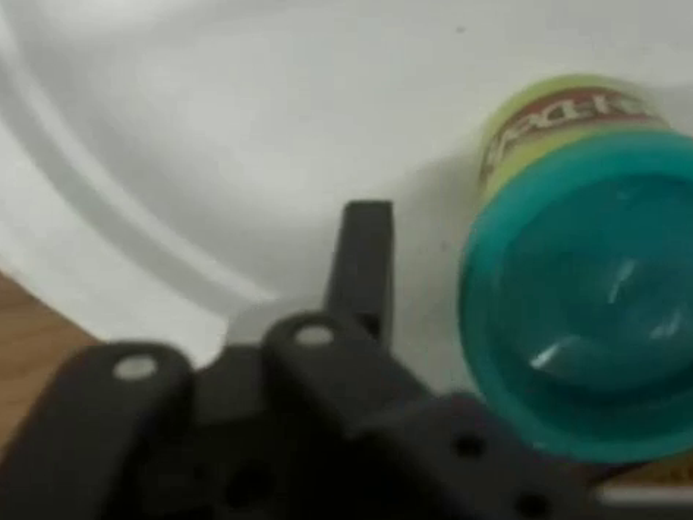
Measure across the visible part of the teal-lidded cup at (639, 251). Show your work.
Physical size ≈ 5.1 cm
Endpoints: (602, 462), (663, 120)
Apparent size = √((663 − 602)² + (462 − 120)²) = 347 px
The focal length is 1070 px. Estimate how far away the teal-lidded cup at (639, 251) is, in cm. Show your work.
Depth = focal length × physical size ÷ apparent size = 1070 × 5.1 ÷ 347 = 15.7 cm
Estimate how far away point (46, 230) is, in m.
0.182
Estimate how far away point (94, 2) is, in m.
0.185
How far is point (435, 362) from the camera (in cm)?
20.6
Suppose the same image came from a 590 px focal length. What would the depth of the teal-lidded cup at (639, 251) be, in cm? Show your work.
Depth = focal length × physical size ÷ apparent size = 590 × 5.1 ÷ 347 = 8.7 cm
